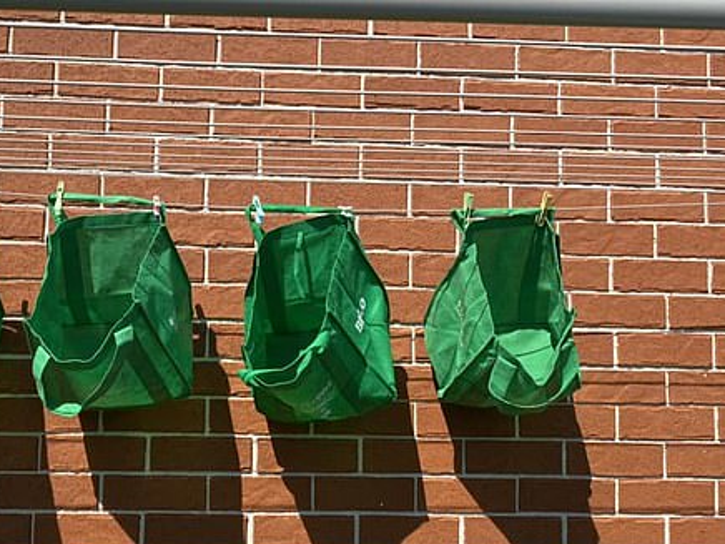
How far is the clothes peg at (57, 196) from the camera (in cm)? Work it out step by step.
Opposite edges: (60, 181), (58, 216)
Actual span: about 7.9 cm
Span in the image = sqrt((60 - 58)^2 + (216 - 181)^2) = 35 px
Focal length: about 1070 px
Distance = focal length * actual span / span in the image = 1070 * 7.9 / 35 = 241.5 cm
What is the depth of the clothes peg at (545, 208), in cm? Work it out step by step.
Opposite edges: (548, 192), (544, 223)
Actual span: about 7.1 cm
Span in the image = sqrt((548 - 544)^2 + (223 - 192)^2) = 31 px
Distance = focal length * actual span / span in the image = 1070 * 7.1 / 31 = 245.1 cm
